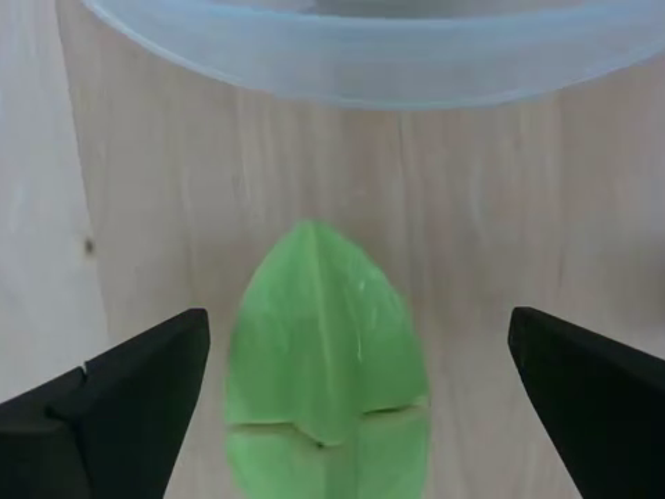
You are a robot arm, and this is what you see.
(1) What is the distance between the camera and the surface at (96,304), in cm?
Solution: 13.4 cm
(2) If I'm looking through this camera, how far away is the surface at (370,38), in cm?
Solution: 12.6 cm
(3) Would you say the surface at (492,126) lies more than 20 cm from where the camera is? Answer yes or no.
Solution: no
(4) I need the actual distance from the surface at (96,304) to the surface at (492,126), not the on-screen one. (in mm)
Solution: 129 mm
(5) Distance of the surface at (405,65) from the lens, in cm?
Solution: 12.7 cm
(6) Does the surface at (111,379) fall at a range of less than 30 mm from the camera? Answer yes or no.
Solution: no
